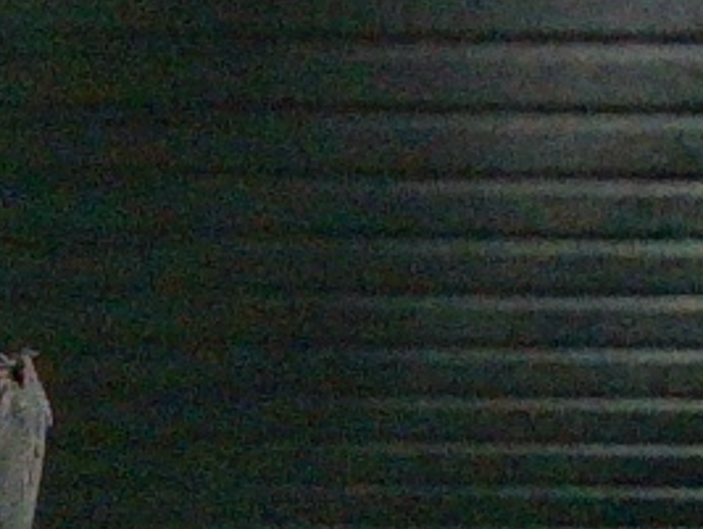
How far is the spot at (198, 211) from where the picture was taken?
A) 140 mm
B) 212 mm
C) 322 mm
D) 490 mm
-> C
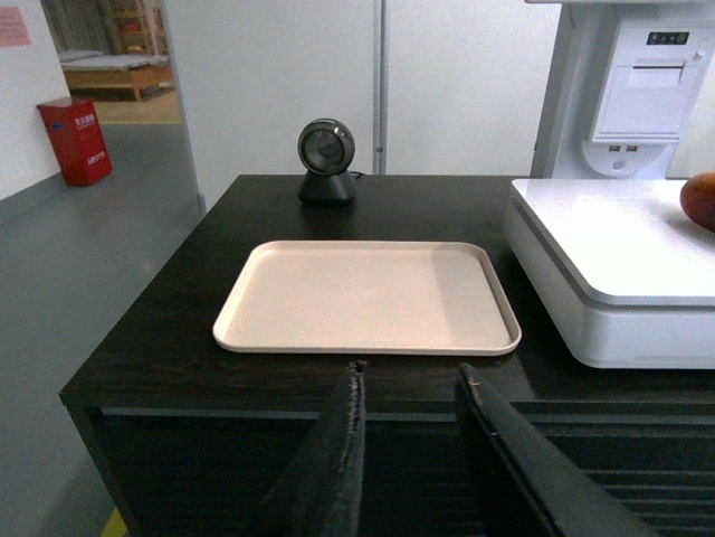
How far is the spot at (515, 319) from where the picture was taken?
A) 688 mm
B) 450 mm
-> B
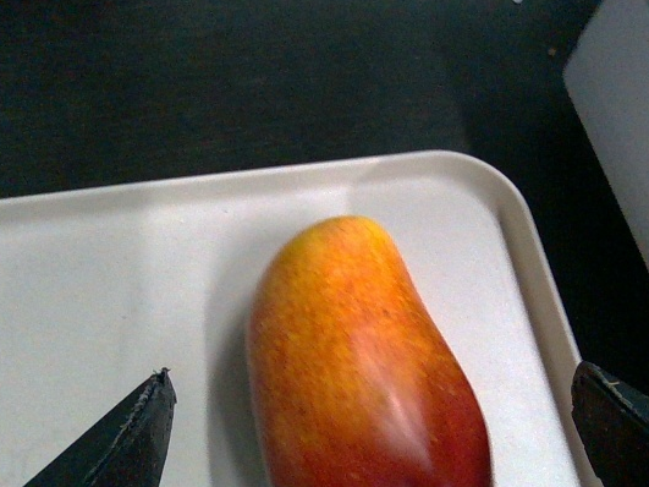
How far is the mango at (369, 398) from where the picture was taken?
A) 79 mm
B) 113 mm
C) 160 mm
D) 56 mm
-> B
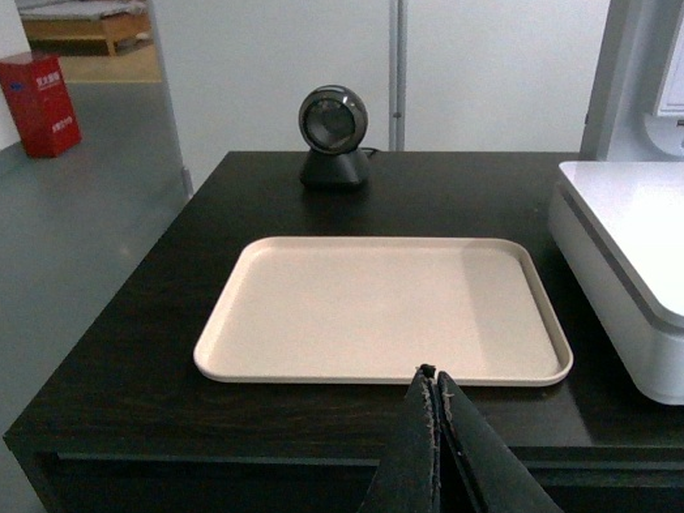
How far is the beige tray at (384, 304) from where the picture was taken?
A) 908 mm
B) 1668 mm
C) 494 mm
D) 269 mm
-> C
